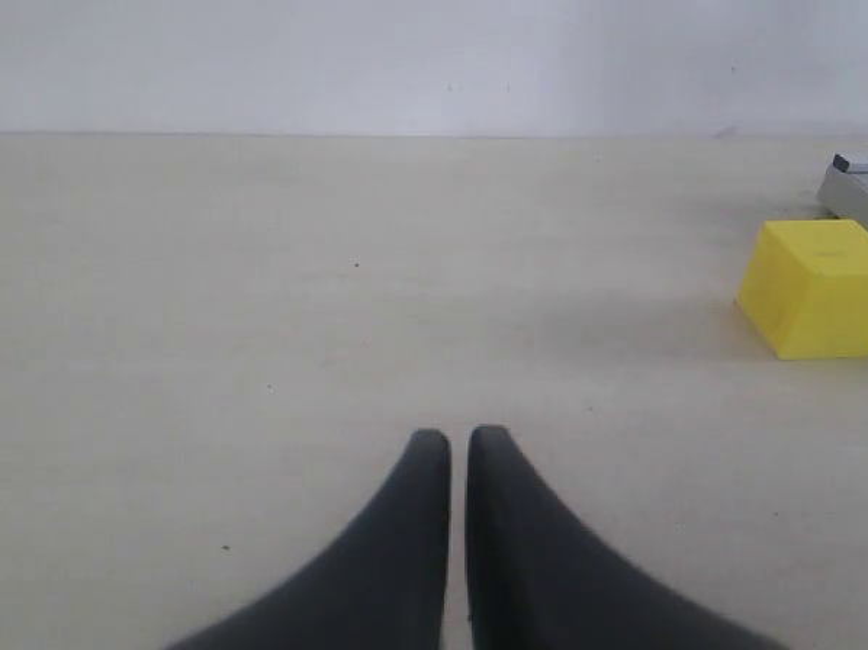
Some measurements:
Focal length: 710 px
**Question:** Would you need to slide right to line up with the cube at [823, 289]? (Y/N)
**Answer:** Y.

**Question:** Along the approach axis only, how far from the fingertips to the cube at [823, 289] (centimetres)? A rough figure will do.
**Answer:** 27 centimetres.

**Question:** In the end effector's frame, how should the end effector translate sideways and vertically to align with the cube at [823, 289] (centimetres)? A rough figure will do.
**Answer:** Right: 20 centimetres, then down: 5 centimetres.

